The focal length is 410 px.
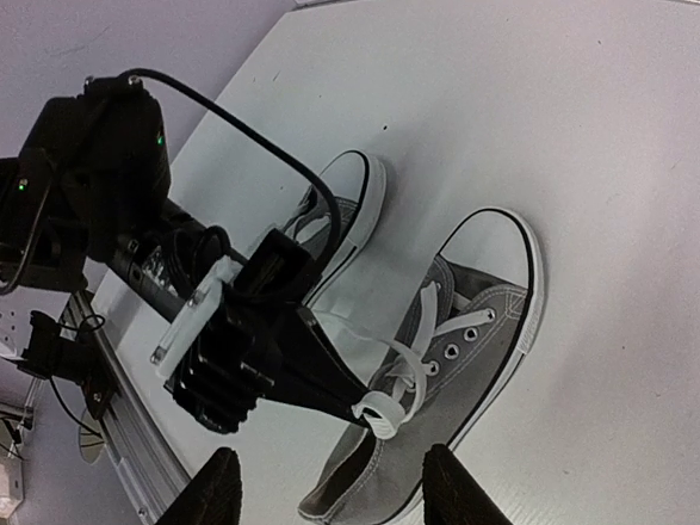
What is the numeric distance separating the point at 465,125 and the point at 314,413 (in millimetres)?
303

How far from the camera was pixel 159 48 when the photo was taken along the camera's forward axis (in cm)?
62.7

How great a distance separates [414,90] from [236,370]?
1.346 ft

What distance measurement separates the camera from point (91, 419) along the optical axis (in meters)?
0.503

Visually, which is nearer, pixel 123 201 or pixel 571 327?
pixel 123 201

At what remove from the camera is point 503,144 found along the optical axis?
346mm

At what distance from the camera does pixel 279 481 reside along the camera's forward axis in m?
0.326

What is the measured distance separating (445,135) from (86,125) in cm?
32.6

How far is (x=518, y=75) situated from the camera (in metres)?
0.369

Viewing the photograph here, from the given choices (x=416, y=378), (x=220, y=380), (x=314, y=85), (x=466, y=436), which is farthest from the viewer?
(x=314, y=85)

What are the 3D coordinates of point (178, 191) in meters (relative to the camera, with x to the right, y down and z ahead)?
(-0.286, -0.118, 0.640)

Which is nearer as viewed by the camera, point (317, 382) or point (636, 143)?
point (317, 382)

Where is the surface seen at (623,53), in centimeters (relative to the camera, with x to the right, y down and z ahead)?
(27.3, -20.4, 31.0)

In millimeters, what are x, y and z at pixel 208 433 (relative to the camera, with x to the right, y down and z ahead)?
(-148, 181, 391)

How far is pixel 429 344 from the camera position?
9.99 inches

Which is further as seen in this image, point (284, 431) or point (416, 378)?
point (284, 431)

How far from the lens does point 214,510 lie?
0.071m

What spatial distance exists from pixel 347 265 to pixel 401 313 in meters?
0.075

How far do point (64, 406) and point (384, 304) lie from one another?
588 mm

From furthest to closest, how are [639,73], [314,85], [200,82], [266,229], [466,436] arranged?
[200,82], [314,85], [266,229], [639,73], [466,436]

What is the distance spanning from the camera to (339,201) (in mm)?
367

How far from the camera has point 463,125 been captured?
38.1 centimetres

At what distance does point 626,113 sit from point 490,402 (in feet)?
0.885
